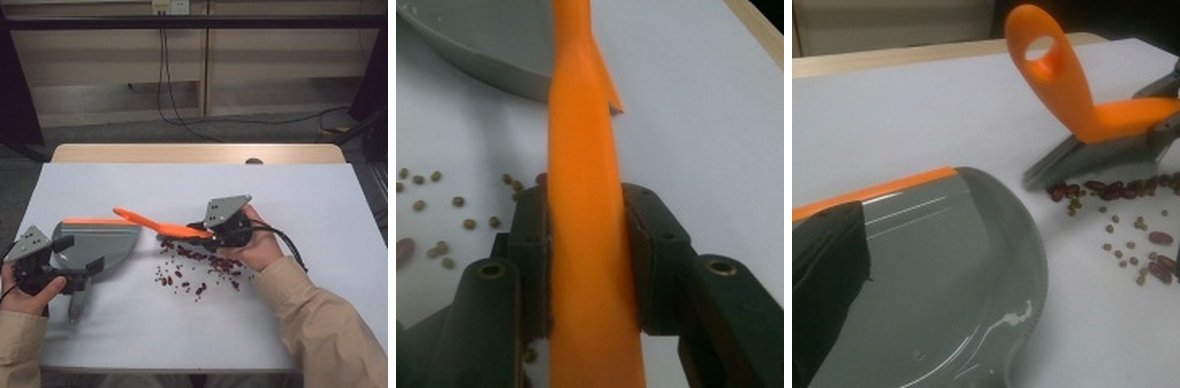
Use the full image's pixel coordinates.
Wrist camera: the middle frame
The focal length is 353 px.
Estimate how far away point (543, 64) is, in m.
0.24
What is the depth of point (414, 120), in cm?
18.9
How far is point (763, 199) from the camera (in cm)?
21.4
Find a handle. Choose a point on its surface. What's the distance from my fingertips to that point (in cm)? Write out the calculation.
Where the fingertips would meet: pixel (580, 213), depth ≈ 11.2 cm
Handle: pixel (586, 201), depth ≈ 8.9 cm
Forward = object depth - fingertip depth = 8.9 - 11.2 = -2.3 cm
Right of the fingertips ≈ 0.0 cm
Down from the fingertips ≈ -0.4 cm
Total distance = √(forward² + right² + down²) = √((-2.3)² + 0.0² + (-0.4)²) = 2.3 cm
